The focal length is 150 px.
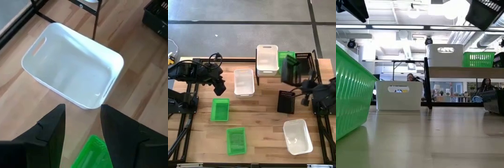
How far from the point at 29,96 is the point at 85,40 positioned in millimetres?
197

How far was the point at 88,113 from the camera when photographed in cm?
37.8

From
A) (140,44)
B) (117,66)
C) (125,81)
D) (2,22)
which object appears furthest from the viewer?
(2,22)

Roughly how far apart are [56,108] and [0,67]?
1.212 feet

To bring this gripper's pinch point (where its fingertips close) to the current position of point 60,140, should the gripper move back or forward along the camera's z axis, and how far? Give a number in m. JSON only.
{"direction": "back", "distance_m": 0.029}

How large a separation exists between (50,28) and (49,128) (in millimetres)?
335

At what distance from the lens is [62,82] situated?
39.4cm

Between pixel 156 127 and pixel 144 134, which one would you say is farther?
pixel 156 127

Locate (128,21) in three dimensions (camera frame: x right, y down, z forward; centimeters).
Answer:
(13.4, -18.9, 46.9)

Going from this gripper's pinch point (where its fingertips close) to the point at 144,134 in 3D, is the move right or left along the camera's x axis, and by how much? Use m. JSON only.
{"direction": "right", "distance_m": 0.024}

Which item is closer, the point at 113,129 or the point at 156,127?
the point at 113,129

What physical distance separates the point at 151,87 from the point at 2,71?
0.399 meters

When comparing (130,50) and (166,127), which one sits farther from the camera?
(130,50)

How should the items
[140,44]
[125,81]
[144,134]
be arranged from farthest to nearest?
[140,44] > [125,81] > [144,134]

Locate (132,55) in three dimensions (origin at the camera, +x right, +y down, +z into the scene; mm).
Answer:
(136, -79, 435)

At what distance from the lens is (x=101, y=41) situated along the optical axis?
1.451ft

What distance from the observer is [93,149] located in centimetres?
35.2

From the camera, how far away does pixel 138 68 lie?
1.394 feet

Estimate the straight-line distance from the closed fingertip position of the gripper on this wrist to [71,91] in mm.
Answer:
281

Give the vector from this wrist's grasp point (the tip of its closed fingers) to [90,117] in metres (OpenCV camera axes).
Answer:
(0.014, 0.063, 0.264)

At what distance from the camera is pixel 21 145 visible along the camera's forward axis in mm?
34

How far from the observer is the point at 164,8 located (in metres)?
0.484

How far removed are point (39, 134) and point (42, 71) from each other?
0.354m

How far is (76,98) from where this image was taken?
1.264 feet

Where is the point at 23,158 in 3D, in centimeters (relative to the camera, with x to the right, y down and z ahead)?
(-1.4, 1.7, 3.4)

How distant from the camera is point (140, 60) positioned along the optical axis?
0.433m

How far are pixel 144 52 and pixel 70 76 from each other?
22.3 centimetres
